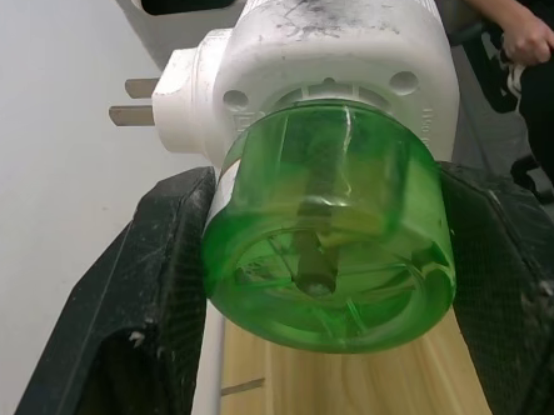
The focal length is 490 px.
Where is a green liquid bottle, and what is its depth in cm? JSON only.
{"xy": [329, 259], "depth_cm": 7.4}
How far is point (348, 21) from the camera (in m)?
0.092
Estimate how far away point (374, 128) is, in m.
0.083
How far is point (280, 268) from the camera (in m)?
0.077
